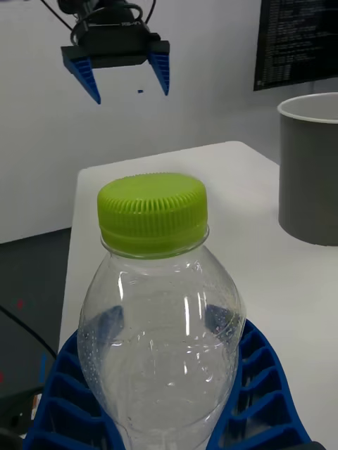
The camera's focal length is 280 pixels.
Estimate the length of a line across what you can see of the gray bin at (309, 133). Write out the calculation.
Real span ≈ 27.6 cm
Opposite edges: (308, 95), (308, 242)
Apparent span = 242 - 95 = 147 px
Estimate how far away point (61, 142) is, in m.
1.644
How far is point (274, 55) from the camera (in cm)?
141.3
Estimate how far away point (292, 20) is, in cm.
134.8
